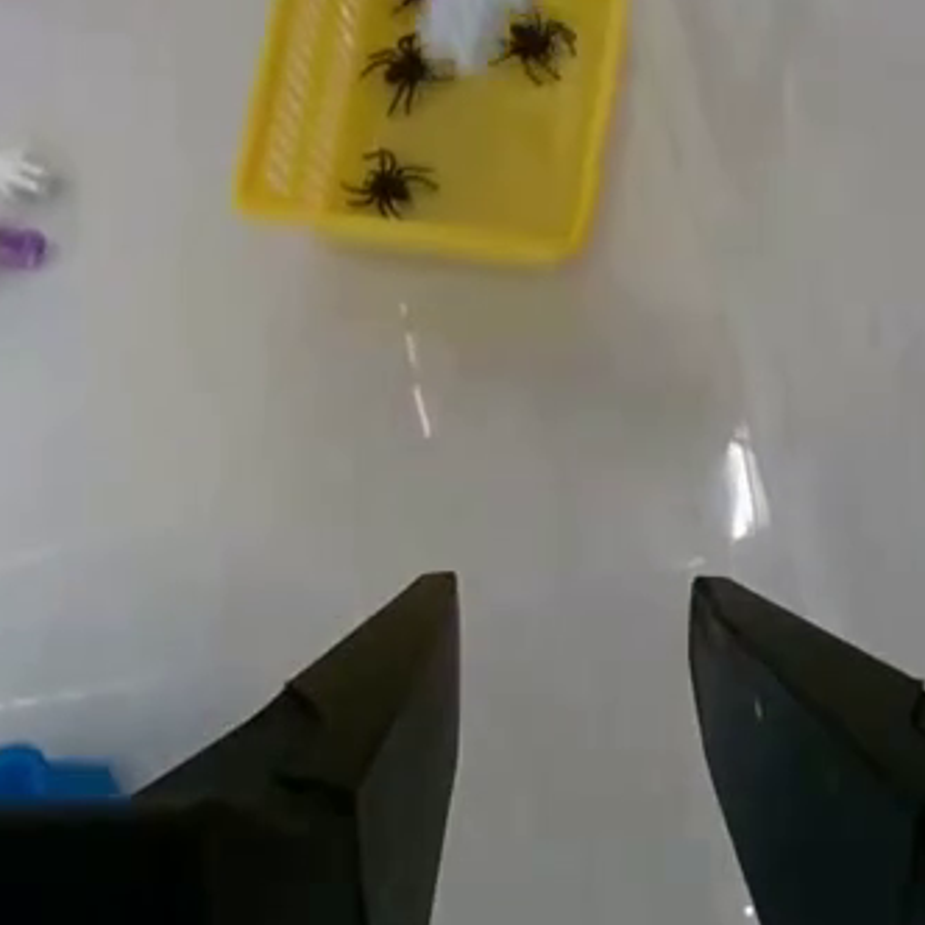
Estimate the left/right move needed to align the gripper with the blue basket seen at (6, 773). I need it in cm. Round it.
Estimate: 16 cm to the left.
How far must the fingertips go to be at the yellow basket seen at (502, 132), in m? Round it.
The fingertips are 0.26 m from the yellow basket seen at (502, 132).
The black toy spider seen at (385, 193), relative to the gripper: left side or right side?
Left, that's it.
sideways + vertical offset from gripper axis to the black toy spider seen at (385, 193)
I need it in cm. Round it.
To line the gripper up with the black toy spider seen at (385, 193) in its own frame, it should move 5 cm to the left and 3 cm up.
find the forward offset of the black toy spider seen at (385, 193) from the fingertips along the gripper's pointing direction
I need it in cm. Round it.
25 cm forward.
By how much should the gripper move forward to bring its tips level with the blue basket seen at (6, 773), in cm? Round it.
12 cm.
